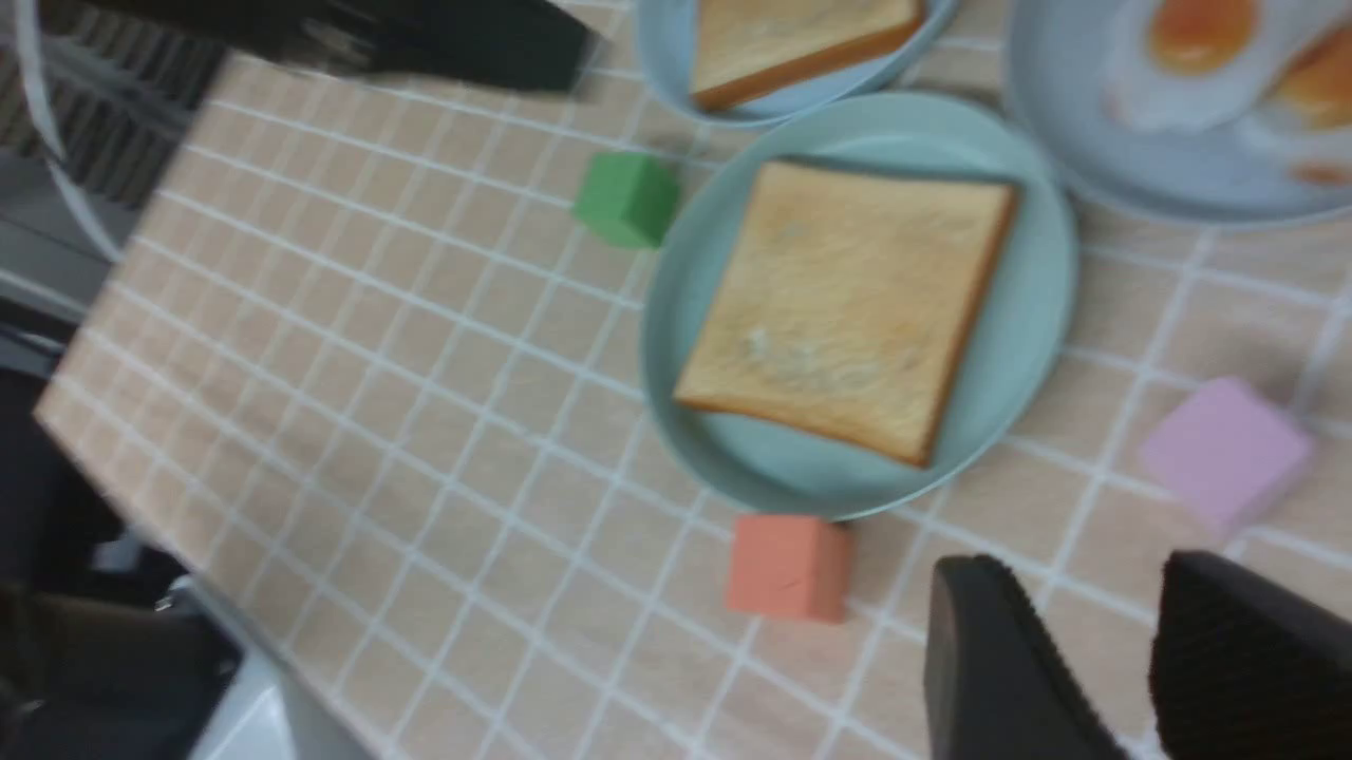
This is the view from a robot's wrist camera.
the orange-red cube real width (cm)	5
